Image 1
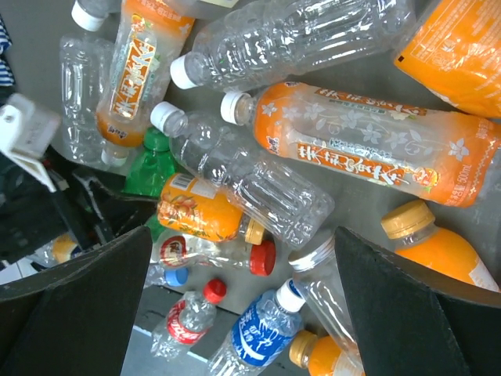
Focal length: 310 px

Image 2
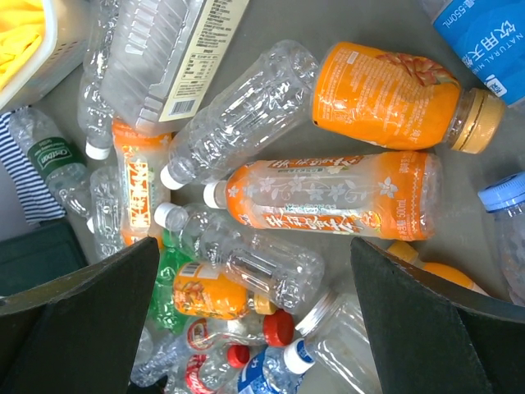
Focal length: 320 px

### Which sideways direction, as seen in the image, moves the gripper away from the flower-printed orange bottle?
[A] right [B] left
B

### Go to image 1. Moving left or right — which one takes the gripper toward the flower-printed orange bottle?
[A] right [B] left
A

